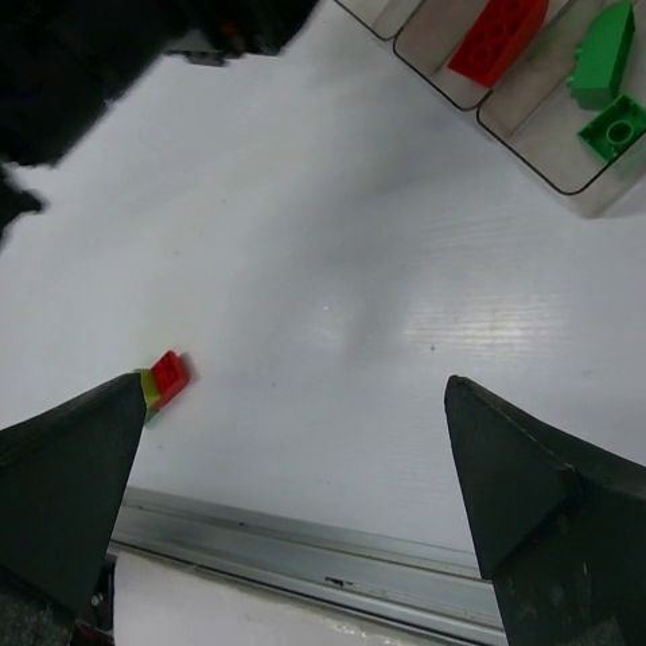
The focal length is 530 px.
If a robot mixed up left and right and fetched what it thought was the right one of the red lego at pixel (x=171, y=376) and the green brick at pixel (x=611, y=133) in this image, which would it bring, the red lego at pixel (x=171, y=376) or the green brick at pixel (x=611, y=133)?
The red lego.
If the photo were rotated 90 degrees clockwise, which would be further right: the green brick at pixel (x=611, y=133) or the red lego at pixel (x=171, y=376)?
The green brick.
Which way should a virtual pan shift the view, left or right, so that the red lego at pixel (x=171, y=376) drifts toward the centre?
Left.
Ranking the objects by how close they appear to the image's bottom edge, closest first, does the red lego at pixel (x=171, y=376) rank above the green brick at pixel (x=611, y=133)?
Yes.
Which answer, right or left, is the mistaken side of the gripper where the green brick at pixel (x=611, y=133) sits in the camera view?
Left.
